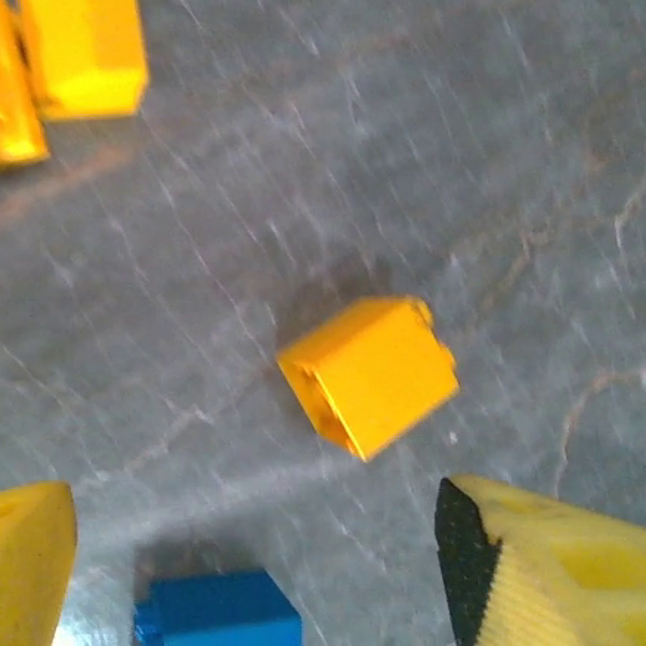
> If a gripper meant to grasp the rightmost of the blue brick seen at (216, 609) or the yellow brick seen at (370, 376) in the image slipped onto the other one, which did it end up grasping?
the blue brick
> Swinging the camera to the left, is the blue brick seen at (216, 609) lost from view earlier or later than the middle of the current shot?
later
